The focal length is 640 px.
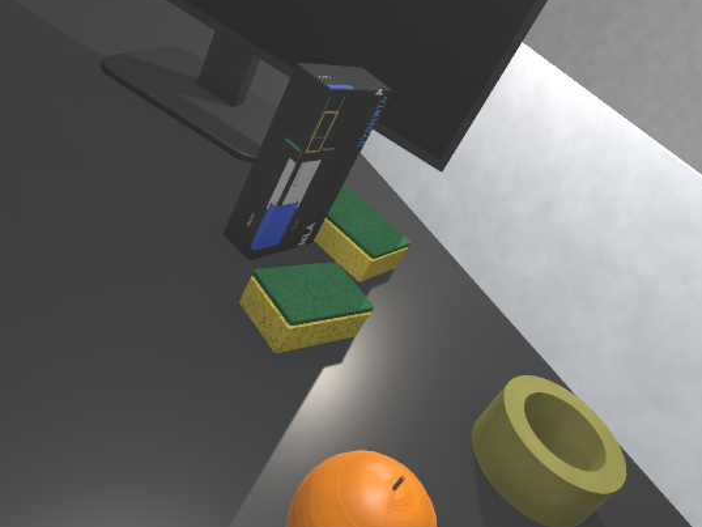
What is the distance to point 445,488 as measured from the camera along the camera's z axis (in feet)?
1.527

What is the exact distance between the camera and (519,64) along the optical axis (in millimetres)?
1013

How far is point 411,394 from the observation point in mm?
532

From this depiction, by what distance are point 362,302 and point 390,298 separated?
10.0 cm

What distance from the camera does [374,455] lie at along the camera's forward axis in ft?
1.177

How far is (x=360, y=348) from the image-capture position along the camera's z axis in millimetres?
549

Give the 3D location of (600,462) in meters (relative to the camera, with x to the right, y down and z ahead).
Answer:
(0.199, 0.158, 0.504)

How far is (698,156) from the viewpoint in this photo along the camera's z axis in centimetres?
253.4

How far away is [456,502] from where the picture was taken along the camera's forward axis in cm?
45.9

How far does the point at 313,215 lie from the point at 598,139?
0.516m

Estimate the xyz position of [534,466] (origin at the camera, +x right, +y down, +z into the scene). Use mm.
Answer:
(134, 148, 464)

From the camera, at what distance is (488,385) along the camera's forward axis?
0.592m

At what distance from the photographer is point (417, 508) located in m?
0.338

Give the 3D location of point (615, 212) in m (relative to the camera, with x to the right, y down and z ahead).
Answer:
(0.373, -0.072, 0.896)

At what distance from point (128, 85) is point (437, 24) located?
1.139 feet

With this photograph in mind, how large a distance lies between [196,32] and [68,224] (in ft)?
1.843
